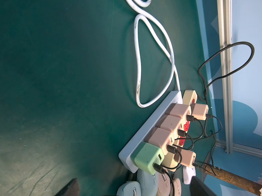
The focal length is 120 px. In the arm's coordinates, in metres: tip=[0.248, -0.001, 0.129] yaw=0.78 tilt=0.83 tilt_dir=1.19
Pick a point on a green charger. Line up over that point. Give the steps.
Green charger: at (146, 156)
Where the gripper would land: (77, 137)
Error right in the picture ≈ 0.086 m
Error up in the picture ≈ -0.040 m
Picture right, in the arm's axes = (cos(yaw), sin(yaw)) = (cos(0.78), sin(0.78)) = (0.711, 0.703)
Picture up, in the arm's axes = (-sin(yaw), cos(yaw)) = (-0.703, 0.711)
Move = error right · picture right + error up · picture up = 0.086 · (0.711, 0.703) + (-0.040) · (-0.703, 0.711) = (0.089, 0.032) m
Goal = tip + move = (0.248, -0.001) + (0.089, 0.032) = (0.337, 0.031) m
Distance to move = √(0.089² + 0.032²) = 0.095 m
Lined up to begin with (within 0.02 m)? 0.095 ≥ 0.02, so no
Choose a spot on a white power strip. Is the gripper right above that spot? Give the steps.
White power strip: at (150, 120)
Where the gripper would land: (77, 137)
Error right in the picture ≈ 0.149 m
Error up in the picture ≈ 0.000 m
Picture right, in the arm's axes = (cos(yaw), sin(yaw)) = (cos(0.78), sin(0.78)) = (0.711, 0.703)
Picture up, in the arm's axes = (-sin(yaw), cos(yaw)) = (-0.703, 0.711)
Move = error right · picture right + error up · picture up = 0.149 · (0.711, 0.703) + 0.000 · (-0.703, 0.711) = (0.106, 0.105) m
Goal = tip + move = (0.248, -0.001) + (0.106, 0.105) = (0.354, 0.104) m
Distance to move = √(0.106² + 0.105²) = 0.149 m
Lined up (within 0.02 m)? 0.149 ≥ 0.02, so no
